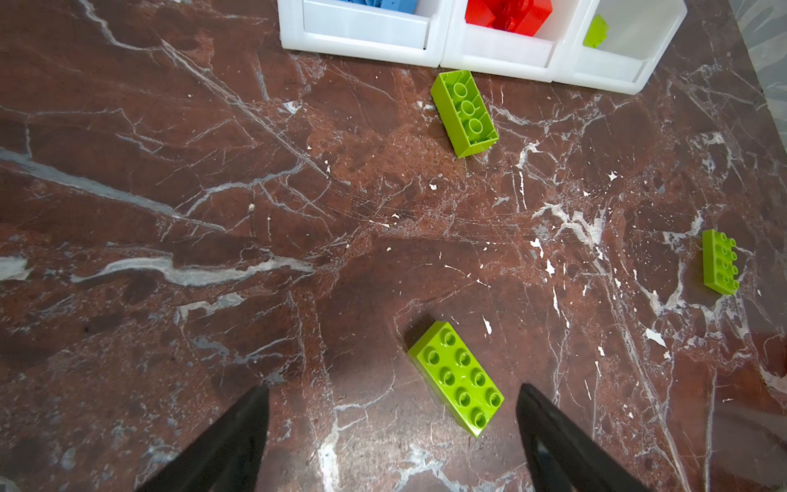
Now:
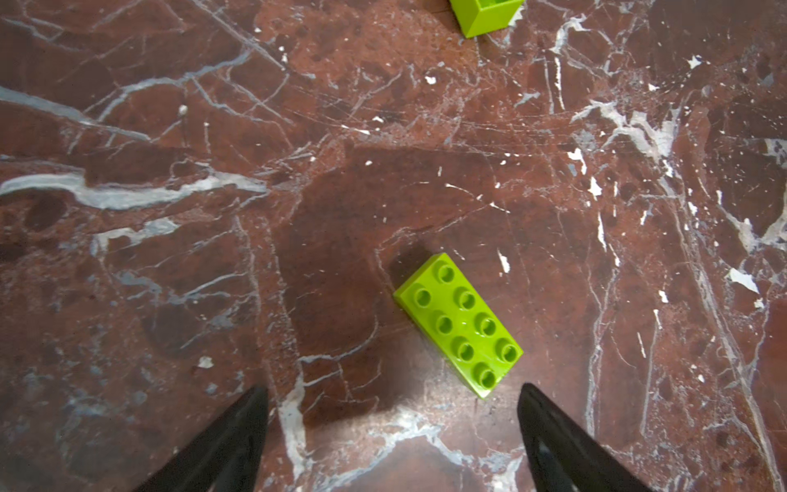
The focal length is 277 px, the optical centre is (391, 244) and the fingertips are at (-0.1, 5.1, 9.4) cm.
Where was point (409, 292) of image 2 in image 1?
[424, 354]
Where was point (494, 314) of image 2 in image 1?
[482, 368]
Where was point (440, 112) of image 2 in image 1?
[439, 210]
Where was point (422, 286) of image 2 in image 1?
[433, 349]
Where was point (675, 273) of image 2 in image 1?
[608, 333]
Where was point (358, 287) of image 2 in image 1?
[380, 347]
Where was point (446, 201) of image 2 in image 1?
[444, 278]
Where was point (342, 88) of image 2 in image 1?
[369, 192]
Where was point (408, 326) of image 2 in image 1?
[418, 378]
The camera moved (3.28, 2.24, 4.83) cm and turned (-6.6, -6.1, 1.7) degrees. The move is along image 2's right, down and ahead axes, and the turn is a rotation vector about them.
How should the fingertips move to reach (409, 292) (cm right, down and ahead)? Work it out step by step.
In image 1: (424, 354)
Lens distortion: small
Without the rotation = (424, 354) rotated by (6.6, 6.1, -1.7) degrees = (455, 319)
Parallax in x = 455 - 409 = 46 px
Pixels from centre = 455 - 391 = 64 px
Depth = (focal length × move right - pixels from centre × move ahead) / parallax = (277 × 3.28 - 64 × 4.83) / 46 = (908.56 - 309.12) / 46 = 599.44 / 46 = 13.0 cm
Right of the camera ≈ 0.8 cm
Down from the camera ≈ 2.1 cm
Offset = (right, down, depth) - fingertips = (0.8, 2.1, 13.0) - (-0.1, 5.1, 9.4) = (0.9, -3.0, 3.6) cm
Is that point where the fingertips would close? no
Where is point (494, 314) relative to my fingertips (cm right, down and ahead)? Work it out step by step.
In image 1: (482, 368)
Lens distortion: small
Without the rotation = (482, 368) rotated by (6.6, 6.1, -1.7) degrees = (514, 333)
Parallax in x = 514 - 494 = 20 px
Pixels from centre = 514 - 391 = 123 px
Depth = (focal length × move right - pixels from centre × move ahead) / parallax = (277 × 3.28 - 123 × 4.83) / 20 = (908.56 - 594.09) / 20 = 314.47 / 20 = 15.7 cm
Right of the camera ≈ 5.9 cm
Down from the camera ≈ 3.7 cm
Offset = (right, down, depth) - fingertips = (5.9, 3.7, 15.7) - (-0.1, 5.1, 9.4) = (6.0, -1.4, 6.3) cm
Is that point where the fingertips would close? no
